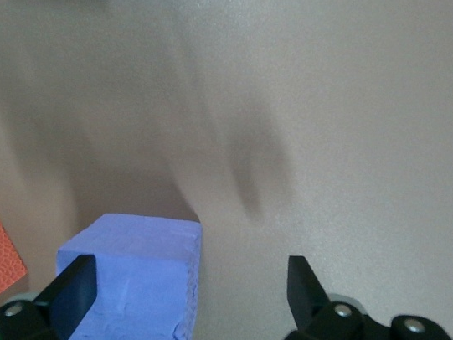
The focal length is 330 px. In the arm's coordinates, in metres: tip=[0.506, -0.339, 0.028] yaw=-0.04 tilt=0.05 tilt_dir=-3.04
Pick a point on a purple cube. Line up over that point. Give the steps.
Purple cube: pixel (131, 280)
Going straight down, the gripper lands at: (193, 272)
Gap right in the picture ≈ -0.024 m
Gap up in the picture ≈ 0.007 m, after correcting for the viewing angle (in raw pixels, the point is below the landing spot)
Picture right, in the arm's axes = (cos(yaw), sin(yaw)) = (cos(-0.04), sin(-0.04)) = (0.999, -0.040)
Picture up, in the arm's axes = (-sin(yaw), cos(yaw)) = (0.040, 0.999)
Move = gap right × picture right + gap up × picture up = -0.024 × (0.999, -0.040) + 0.007 × (0.040, 0.999) = (-0.024, 0.008) m
Goal = tip + move = (0.506, -0.339) + (-0.024, 0.008) = (0.482, -0.331) m
Distance to move = √((-0.024)² + 0.008²) = 0.025 m
Lined up to begin with (within 0.02 m)? 0.025 ≥ 0.02, so no
